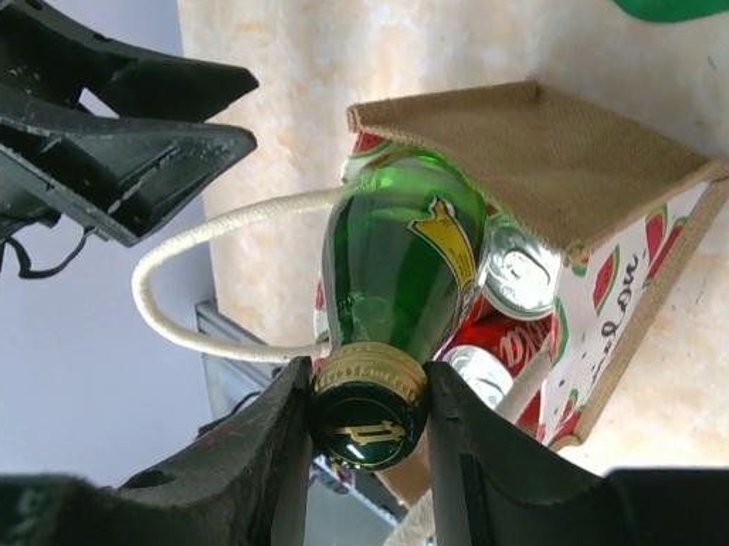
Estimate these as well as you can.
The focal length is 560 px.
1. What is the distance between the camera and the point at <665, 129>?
Maybe 11.9 inches.
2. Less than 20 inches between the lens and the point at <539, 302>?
Yep.
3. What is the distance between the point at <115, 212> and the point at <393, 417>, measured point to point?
Just about 8.5 inches.
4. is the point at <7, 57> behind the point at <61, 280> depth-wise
Nope.
